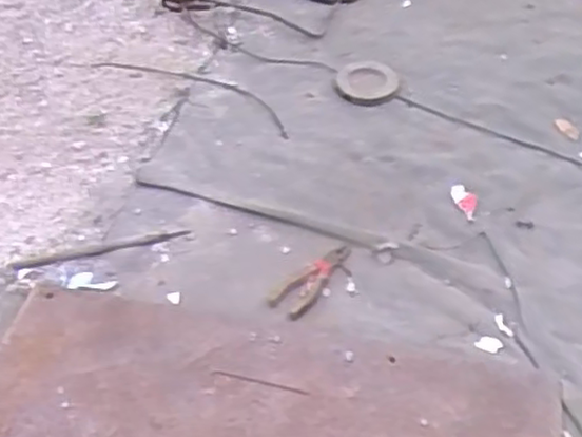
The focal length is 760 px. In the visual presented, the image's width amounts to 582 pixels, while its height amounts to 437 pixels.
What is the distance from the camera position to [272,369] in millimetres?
1018

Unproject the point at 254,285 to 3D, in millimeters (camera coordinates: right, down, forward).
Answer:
(-55, 102, 1155)

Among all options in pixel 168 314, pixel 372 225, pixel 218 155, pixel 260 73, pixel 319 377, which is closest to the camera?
pixel 319 377

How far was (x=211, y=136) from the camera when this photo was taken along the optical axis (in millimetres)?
1439

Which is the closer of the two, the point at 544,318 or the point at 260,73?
the point at 544,318

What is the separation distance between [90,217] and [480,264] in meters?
0.641

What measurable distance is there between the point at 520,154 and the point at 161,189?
629 mm

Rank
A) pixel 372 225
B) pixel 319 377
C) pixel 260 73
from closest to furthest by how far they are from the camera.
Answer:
pixel 319 377 → pixel 372 225 → pixel 260 73

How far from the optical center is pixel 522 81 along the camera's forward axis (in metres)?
1.469

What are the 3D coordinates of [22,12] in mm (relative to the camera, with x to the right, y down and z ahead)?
(-701, -539, 1977)

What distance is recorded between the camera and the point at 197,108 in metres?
1.542

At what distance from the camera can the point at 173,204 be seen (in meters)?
1.289

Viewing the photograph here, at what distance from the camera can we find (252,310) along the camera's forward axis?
111.2cm

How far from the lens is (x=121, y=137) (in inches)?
57.92

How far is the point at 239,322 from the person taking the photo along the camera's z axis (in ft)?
3.580

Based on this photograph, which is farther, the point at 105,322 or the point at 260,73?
the point at 260,73

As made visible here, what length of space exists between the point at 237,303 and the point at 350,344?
186 millimetres

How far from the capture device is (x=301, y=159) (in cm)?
137.2

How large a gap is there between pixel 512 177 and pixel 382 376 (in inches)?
18.64

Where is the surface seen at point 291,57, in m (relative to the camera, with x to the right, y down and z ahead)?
(0.001, -0.348, 1.650)

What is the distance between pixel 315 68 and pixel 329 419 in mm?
852

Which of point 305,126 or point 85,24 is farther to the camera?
point 85,24

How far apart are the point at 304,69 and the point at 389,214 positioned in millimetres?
480
